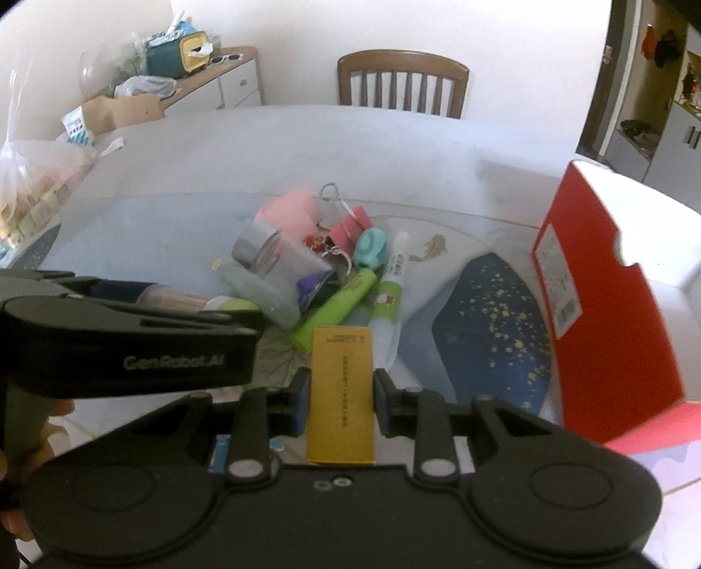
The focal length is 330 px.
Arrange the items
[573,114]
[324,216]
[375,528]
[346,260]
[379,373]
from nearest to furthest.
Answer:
1. [375,528]
2. [379,373]
3. [346,260]
4. [324,216]
5. [573,114]

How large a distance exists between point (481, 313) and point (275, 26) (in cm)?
119.4

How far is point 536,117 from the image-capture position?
0.92 metres

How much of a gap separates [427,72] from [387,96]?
0.581 ft

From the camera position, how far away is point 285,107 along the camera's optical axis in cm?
51.3

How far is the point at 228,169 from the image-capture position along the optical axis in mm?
385

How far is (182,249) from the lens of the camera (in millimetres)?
292

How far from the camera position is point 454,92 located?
91.3 cm

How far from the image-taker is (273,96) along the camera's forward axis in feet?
3.47

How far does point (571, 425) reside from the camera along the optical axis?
16.9cm

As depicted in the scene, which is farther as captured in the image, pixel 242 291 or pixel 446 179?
pixel 446 179

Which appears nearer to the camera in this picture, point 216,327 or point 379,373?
point 216,327

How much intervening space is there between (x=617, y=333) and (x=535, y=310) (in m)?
0.10

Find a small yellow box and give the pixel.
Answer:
(341,394)

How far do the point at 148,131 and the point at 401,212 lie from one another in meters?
0.57

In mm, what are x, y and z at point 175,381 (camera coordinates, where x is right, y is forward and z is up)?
(-50, 85, -24)

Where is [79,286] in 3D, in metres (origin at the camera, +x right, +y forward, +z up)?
(-0.149, 0.139, 0.008)

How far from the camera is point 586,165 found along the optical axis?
0.645ft
